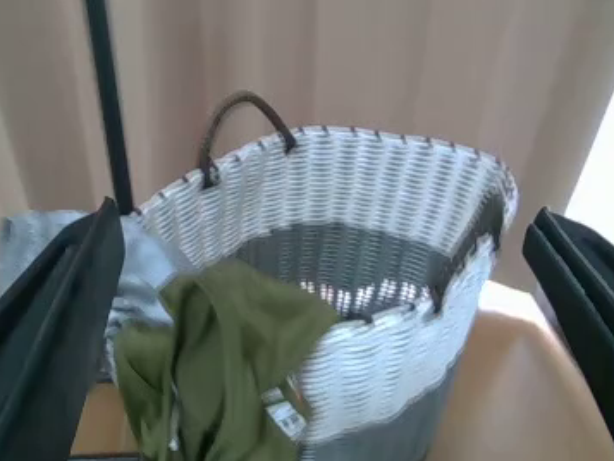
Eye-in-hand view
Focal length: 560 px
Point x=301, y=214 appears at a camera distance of 74 centimetres.
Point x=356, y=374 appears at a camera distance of 43 centimetres.
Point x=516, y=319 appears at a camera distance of 105 centimetres.
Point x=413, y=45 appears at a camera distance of 85 centimetres.
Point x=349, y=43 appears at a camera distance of 86 centimetres.
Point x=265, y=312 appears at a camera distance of 38 centimetres.
